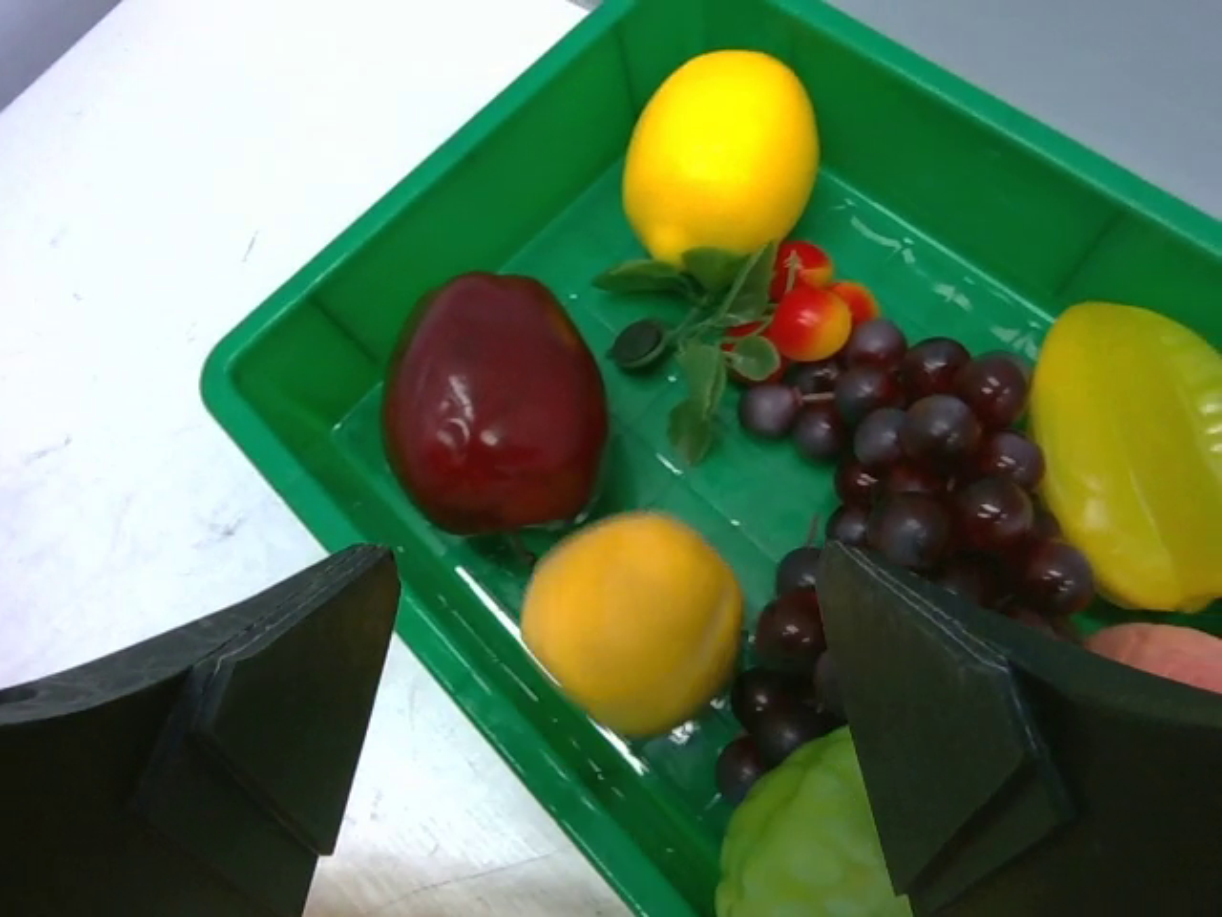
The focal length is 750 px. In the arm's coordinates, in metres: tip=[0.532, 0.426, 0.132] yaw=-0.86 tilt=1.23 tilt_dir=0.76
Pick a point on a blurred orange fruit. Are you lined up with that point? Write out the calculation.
Blurred orange fruit: pixel (632, 623)
Spot straight below the gripper: (624, 598)
Error right in the image: about 0.003 m
Error up in the image: about -0.006 m
Image right, in the arm's axes = (cos(yaw), sin(yaw)) = (cos(-0.86), sin(-0.86)) = (0.652, -0.758)
Image up, in the arm's axes = (-sin(yaw), cos(yaw)) = (0.758, 0.652)
Move = error right * image right + error up * image up = 0.003 * (0.652, -0.758) + (-0.006) * (0.758, 0.652) = (-0.003, -0.006) m
New position = tip + move = (0.532, 0.426) + (-0.003, -0.006) = (0.529, 0.420) m
Length of the move = sqrt((-0.003)^2 + (-0.006)^2) = 0.007 m
Lined up (within 0.02 m)? 0.007 < 0.02, so yes
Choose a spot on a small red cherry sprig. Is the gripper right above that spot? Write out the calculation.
Small red cherry sprig: pixel (810, 314)
Spot straight below the gripper: (624, 598)
Error right in the image: about 0.059 m
Error up in the image: about 0.094 m
Image right, in the arm's axes = (cos(yaw), sin(yaw)) = (cos(-0.86), sin(-0.86)) = (0.652, -0.758)
Image up, in the arm's axes = (-sin(yaw), cos(yaw)) = (0.758, 0.652)
Move = error right * image right + error up * image up = 0.059 * (0.652, -0.758) + 0.094 * (0.758, 0.652) = (0.110, 0.017) m
New position = tip + move = (0.532, 0.426) + (0.110, 0.017) = (0.642, 0.443) m
Length of the move = sqrt(0.110^2 + 0.017^2) = 0.111 m
Lined up (within 0.02 m)? 0.111 >= 0.02, so no
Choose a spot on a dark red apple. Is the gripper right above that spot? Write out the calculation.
Dark red apple: pixel (493, 402)
Spot straight below the gripper: (624, 598)
Error right in the image: about -0.037 m
Error up in the image: about 0.057 m
Image right, in the arm's axes = (cos(yaw), sin(yaw)) = (cos(-0.86), sin(-0.86)) = (0.652, -0.758)
Image up, in the arm's axes = (-sin(yaw), cos(yaw)) = (0.758, 0.652)
Move = error right * image right + error up * image up = -0.037 * (0.652, -0.758) + 0.057 * (0.758, 0.652) = (0.019, 0.065) m
New position = tip + move = (0.532, 0.426) + (0.019, 0.065) = (0.551, 0.491) m
Length of the move = sqrt(0.019^2 + 0.065^2) = 0.068 m
Lined up (within 0.02 m)? 0.068 >= 0.02, so no
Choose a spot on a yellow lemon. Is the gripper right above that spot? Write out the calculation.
Yellow lemon: pixel (722, 155)
Spot straight below the gripper: (624, 598)
Error right in the image: about 0.033 m
Error up in the image: about 0.143 m
Image right, in the arm's axes = (cos(yaw), sin(yaw)) = (cos(-0.86), sin(-0.86)) = (0.652, -0.758)
Image up, in the arm's axes = (-sin(yaw), cos(yaw)) = (0.758, 0.652)
Move = error right * image right + error up * image up = 0.033 * (0.652, -0.758) + 0.143 * (0.758, 0.652) = (0.130, 0.068) m
New position = tip + move = (0.532, 0.426) + (0.130, 0.068) = (0.662, 0.494) m
Length of the move = sqrt(0.130^2 + 0.068^2) = 0.147 m
Lined up (within 0.02 m)? 0.147 >= 0.02, so no
